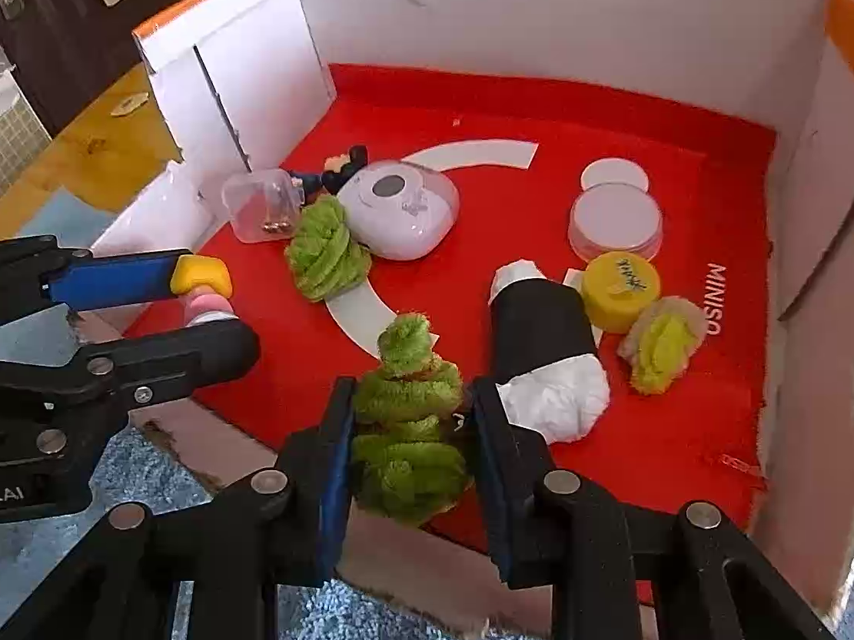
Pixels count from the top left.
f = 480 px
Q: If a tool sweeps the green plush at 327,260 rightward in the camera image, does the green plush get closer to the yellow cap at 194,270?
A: No.
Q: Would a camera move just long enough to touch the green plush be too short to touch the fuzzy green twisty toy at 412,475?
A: No.
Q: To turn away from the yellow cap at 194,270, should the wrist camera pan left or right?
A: Right.
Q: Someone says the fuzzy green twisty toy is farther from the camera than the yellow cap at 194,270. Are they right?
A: No.
